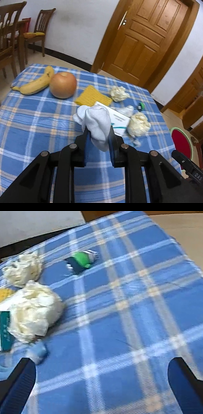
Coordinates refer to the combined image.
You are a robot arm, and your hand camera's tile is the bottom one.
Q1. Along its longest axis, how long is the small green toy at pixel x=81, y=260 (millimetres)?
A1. ~46 mm

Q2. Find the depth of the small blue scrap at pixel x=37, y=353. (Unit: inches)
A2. ~8.2 in

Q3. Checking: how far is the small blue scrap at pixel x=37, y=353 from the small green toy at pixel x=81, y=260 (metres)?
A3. ~0.145 m

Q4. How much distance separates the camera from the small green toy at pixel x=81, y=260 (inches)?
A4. ~11.4 in

